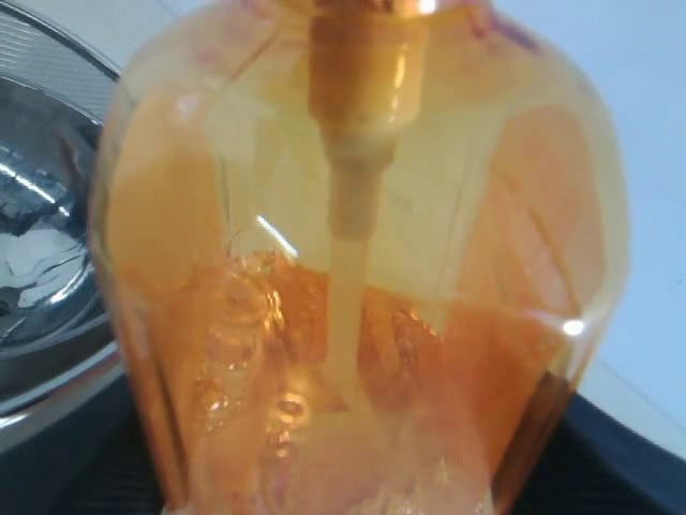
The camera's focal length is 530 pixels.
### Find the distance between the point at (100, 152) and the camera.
23 cm

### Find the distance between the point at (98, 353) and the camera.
16 cm

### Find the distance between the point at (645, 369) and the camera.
46 cm

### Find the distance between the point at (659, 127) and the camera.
38 cm

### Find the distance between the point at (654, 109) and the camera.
38 cm

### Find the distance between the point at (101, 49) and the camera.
40 cm

